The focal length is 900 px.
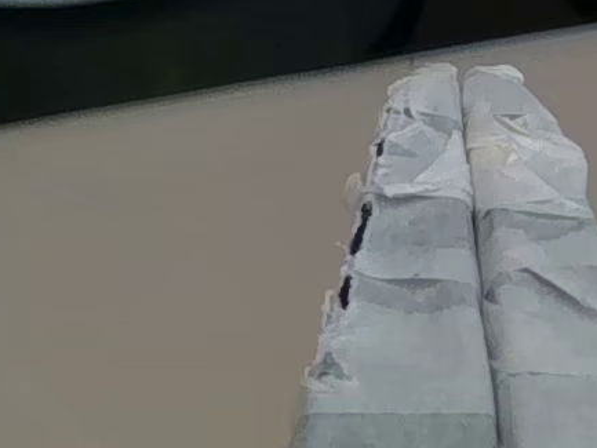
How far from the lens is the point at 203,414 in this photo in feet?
1.044

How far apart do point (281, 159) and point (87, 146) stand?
89 millimetres

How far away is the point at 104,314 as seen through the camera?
35.0 centimetres

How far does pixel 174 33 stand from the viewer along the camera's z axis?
1.433 ft

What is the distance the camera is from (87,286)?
1.177ft

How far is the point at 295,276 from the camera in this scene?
34.4 cm

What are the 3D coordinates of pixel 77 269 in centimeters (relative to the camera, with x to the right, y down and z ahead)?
(-8.6, 1.7, 36.5)

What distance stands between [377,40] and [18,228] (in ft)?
0.576

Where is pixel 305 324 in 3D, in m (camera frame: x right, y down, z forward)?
(0.003, 0.036, 0.330)

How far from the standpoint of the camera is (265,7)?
1.431 ft

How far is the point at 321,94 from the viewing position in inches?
15.58

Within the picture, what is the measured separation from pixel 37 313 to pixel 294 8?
185 millimetres

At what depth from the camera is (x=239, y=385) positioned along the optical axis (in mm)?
322

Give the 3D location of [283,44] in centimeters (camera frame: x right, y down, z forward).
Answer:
(-0.6, -8.4, 41.8)

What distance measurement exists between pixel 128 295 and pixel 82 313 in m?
0.019

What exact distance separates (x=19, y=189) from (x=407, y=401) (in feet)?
1.108

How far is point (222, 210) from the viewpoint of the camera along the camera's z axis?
36.8cm
